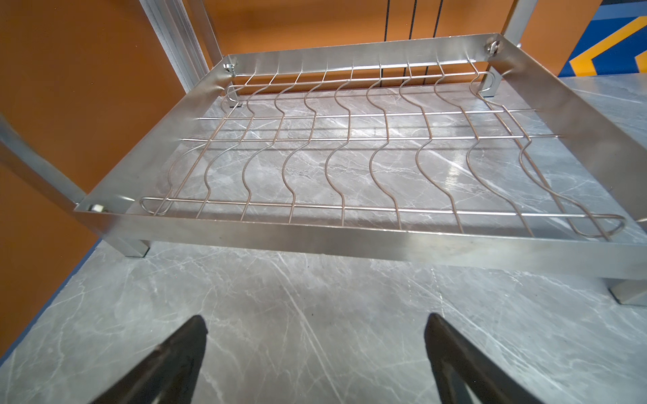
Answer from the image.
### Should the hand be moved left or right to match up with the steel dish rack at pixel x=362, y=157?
right

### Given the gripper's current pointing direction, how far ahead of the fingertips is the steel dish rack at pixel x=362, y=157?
18.8 centimeters ahead.

